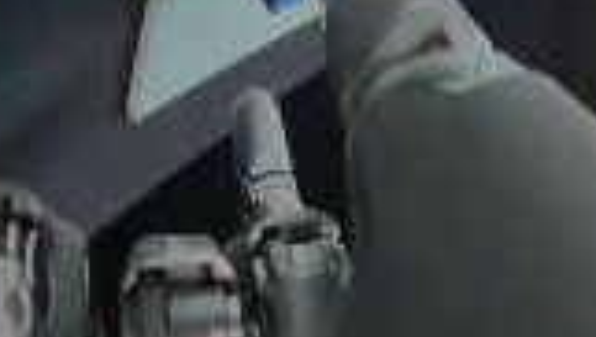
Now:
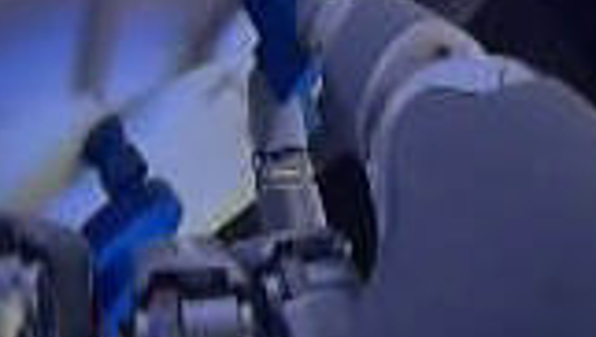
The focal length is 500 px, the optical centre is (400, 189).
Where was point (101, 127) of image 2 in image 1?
out of view
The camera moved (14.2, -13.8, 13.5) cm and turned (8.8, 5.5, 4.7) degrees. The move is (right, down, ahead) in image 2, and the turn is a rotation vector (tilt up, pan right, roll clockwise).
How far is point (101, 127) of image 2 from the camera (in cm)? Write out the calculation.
In image 1: out of view, so can't triangulate
Depth by eye ~ 12.6 cm
